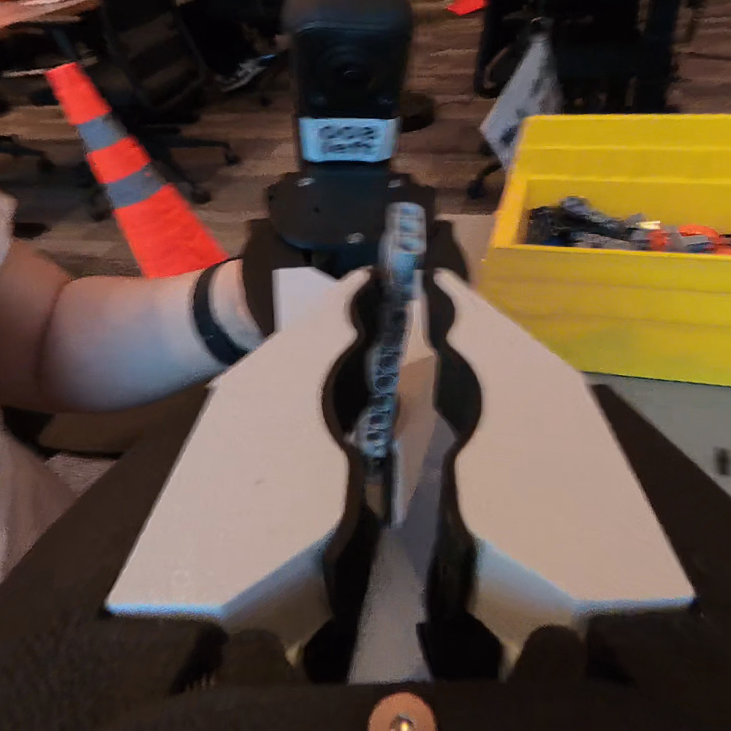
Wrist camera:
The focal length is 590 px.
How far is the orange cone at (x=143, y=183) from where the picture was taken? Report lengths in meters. 1.315 meters.
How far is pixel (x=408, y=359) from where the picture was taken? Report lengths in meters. 0.205 meters.
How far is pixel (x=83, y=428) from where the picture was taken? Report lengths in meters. 0.554 meters.
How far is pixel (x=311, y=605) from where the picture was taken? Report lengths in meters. 0.074 meters.
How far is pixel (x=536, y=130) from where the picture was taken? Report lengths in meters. 0.469 meters.
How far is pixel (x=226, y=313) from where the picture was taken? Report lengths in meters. 0.358 meters.
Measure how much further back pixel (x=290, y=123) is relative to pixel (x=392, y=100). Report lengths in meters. 2.727 meters.
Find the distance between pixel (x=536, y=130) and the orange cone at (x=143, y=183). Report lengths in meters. 1.074 meters.
